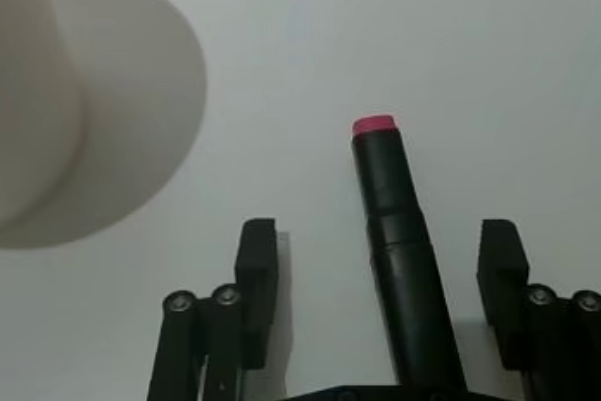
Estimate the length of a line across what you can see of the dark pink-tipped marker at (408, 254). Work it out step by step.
Real size ≈ 1.6 cm
Edge pixels: (371, 264), (432, 249)
Apparent size = sqrt((432 - 371)^2 + (264 - 249)^2) = 63 px
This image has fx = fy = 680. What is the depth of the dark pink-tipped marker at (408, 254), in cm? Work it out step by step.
Depth = focal length * real size / apparent size = 680 * 1.6 / 63 = 17.3 cm
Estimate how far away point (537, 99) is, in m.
0.21
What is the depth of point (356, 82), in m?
0.21
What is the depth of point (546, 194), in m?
0.19
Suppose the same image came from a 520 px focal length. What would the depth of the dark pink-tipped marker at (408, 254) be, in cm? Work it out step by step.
Depth = focal length * real size / apparent size = 520 * 1.6 / 63 = 13.2 cm
